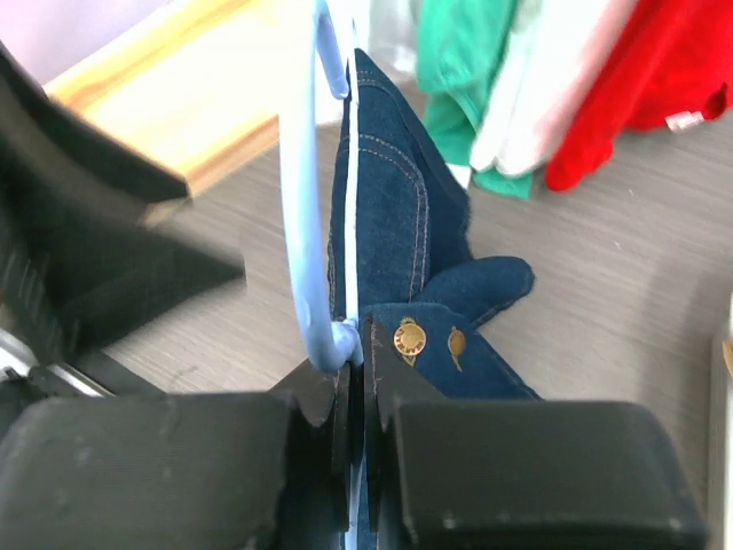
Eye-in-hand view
The z-distance from the camera to the spot at pixel x=89, y=194 is 15.2 cm.
The depth of the spot at pixel x=231, y=158 is 55.3 cm.
The spot at pixel x=558, y=314 is at a depth of 47.1 cm.
The range from the camera to the spot at pixel x=65, y=229 is 14.7 cm.
In this image, the depth of the spot at pixel x=442, y=42 is roughly 29.5 cm.
The camera sees the spot at pixel x=249, y=237 at a depth of 54.7 cm.
